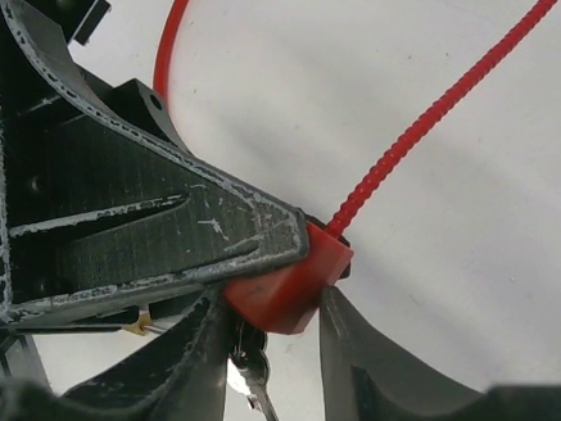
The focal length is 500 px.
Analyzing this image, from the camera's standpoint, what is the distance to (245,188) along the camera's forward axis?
131 mm

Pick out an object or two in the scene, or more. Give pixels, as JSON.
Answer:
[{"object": "key", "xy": [256, 397]}]

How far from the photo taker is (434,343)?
28.1 centimetres

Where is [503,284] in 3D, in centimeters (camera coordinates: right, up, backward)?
(12.5, -4.1, -27.5)

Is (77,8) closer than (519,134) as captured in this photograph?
Yes

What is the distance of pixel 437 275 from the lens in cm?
29.6

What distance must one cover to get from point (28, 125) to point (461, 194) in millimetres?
246

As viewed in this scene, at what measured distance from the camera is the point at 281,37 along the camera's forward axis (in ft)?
1.487

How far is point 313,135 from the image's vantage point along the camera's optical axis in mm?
388

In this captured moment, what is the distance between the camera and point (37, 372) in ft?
1.443

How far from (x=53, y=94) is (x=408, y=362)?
0.418 feet

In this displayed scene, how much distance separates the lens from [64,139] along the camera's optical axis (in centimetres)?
15.2

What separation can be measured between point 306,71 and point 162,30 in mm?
219

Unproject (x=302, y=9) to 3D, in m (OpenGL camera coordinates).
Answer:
(0.020, 0.179, -0.455)

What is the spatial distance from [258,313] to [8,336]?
43.3 cm

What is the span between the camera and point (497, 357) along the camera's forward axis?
26.1 cm

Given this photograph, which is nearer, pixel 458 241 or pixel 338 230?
pixel 338 230

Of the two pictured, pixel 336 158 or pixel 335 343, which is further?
pixel 336 158
